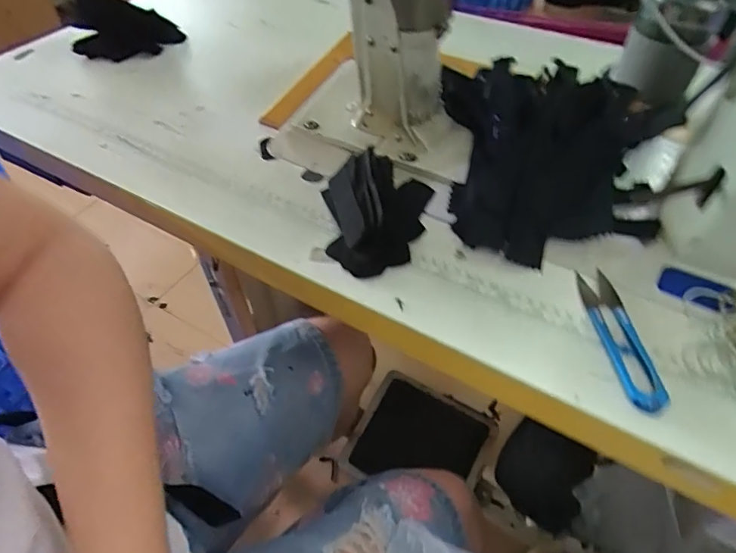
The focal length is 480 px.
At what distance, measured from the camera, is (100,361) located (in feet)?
0.907

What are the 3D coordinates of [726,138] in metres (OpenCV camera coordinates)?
(0.233, -0.090, 0.310)

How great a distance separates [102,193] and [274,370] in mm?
251

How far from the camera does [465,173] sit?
435 millimetres

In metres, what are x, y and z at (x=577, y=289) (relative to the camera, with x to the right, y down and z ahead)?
(0.161, 0.010, 0.365)

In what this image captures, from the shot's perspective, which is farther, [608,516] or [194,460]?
[608,516]

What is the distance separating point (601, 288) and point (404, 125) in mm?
221

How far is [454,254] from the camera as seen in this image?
15.45 inches

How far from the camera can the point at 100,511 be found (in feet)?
0.763

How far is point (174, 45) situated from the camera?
0.644 m

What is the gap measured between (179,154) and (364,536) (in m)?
0.407

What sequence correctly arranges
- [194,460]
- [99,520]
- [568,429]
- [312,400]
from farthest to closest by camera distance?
1. [312,400]
2. [194,460]
3. [568,429]
4. [99,520]

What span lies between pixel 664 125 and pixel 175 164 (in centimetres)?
45.1

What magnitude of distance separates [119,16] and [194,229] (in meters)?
0.371

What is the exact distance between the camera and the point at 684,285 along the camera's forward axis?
358 millimetres

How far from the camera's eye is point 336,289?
366 mm

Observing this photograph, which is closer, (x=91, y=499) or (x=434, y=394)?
(x=91, y=499)

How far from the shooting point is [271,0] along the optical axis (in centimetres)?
70.8

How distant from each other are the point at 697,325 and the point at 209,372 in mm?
447

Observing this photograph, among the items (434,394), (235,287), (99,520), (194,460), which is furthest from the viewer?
(434,394)

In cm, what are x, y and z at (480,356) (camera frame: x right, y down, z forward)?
(7.8, 5.5, 32.9)

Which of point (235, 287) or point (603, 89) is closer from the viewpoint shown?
point (603, 89)

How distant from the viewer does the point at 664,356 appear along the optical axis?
330 mm
